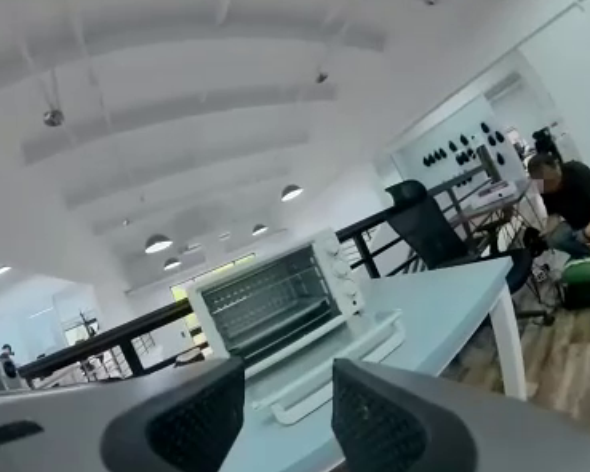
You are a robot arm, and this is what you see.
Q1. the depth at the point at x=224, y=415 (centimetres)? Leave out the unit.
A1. 8.5

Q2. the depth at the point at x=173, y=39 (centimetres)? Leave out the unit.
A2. 199.6

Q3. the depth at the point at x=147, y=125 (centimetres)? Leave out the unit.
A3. 306.9

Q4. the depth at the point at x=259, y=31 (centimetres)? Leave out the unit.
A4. 244.2

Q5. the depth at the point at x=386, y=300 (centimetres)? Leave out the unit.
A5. 71.0

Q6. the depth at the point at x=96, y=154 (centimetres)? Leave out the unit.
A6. 288.3

